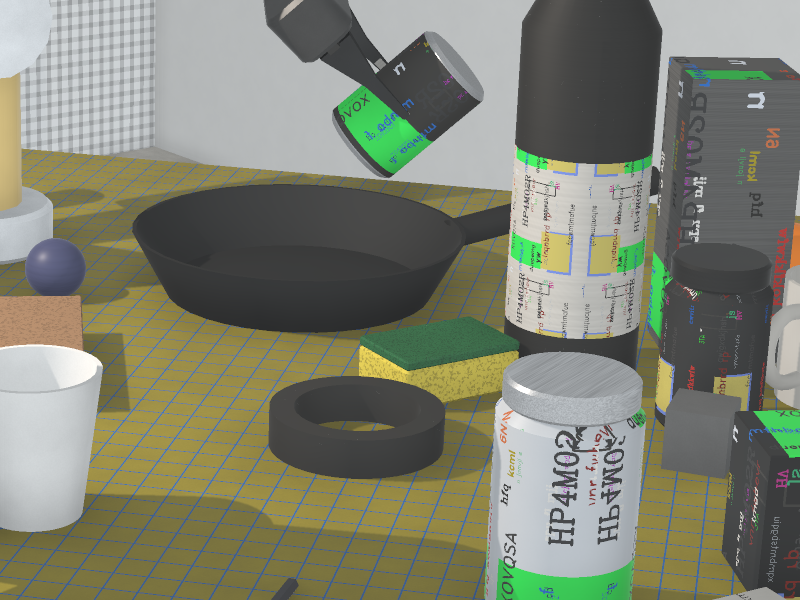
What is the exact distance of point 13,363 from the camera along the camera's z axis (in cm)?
122.1

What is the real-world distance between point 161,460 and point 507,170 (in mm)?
3349

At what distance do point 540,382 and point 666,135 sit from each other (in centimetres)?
45.8

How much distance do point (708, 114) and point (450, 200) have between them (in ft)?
1.45

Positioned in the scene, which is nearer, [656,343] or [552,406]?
[552,406]

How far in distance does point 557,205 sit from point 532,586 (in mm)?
357

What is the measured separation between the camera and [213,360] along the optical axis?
1.46 m

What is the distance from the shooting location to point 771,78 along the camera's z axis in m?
1.43

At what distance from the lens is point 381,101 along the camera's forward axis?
1.80 m

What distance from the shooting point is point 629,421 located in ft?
3.53

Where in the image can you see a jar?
(565, 479)

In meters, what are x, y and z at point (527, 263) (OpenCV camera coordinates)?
(0.081, -0.023, 1.405)

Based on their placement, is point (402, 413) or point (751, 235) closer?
point (402, 413)

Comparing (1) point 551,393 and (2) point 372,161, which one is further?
(2) point 372,161

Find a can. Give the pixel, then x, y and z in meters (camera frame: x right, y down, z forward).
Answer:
(421, 92), at (0.017, -0.168, 1.794)

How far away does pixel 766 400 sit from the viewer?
1427 millimetres

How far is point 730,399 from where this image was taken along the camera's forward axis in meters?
1.32

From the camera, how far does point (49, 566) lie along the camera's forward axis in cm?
115.3

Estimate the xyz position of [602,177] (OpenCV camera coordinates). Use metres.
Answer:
(0.126, -0.076, 1.372)
